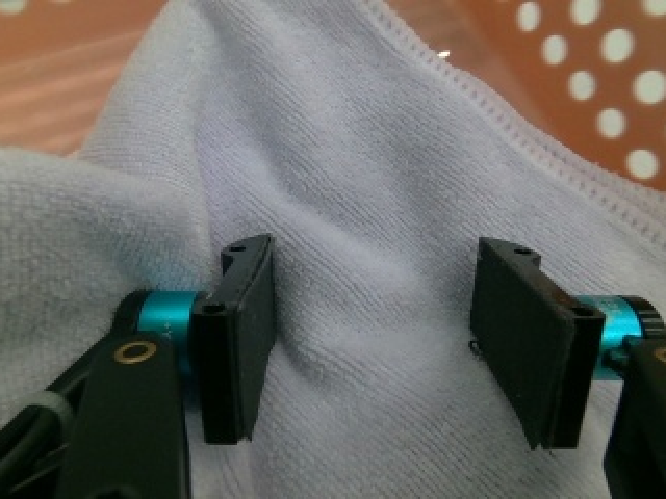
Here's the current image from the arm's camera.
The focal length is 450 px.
Is the spot at pixel (550, 161) nearer than 30 centimetres to the camera or not? True or false?
Answer:
true
Which one is farther, camera-wise: the spot at pixel (217, 188) or the spot at pixel (538, 109)?
Answer:
the spot at pixel (538, 109)
Calculate the distance from the spot at pixel (11, 59) to the spot at pixel (313, 308). Round it.
Answer:
~13 centimetres
Which lies at a shorter distance from the camera: the spot at pixel (313, 308) or the spot at pixel (11, 59)?
Answer:
the spot at pixel (313, 308)
The spot at pixel (348, 67) — depth? Round it.
Answer:
~13 centimetres
Distance of the spot at pixel (155, 369) from the lens? Round it.
Answer:
~6 centimetres
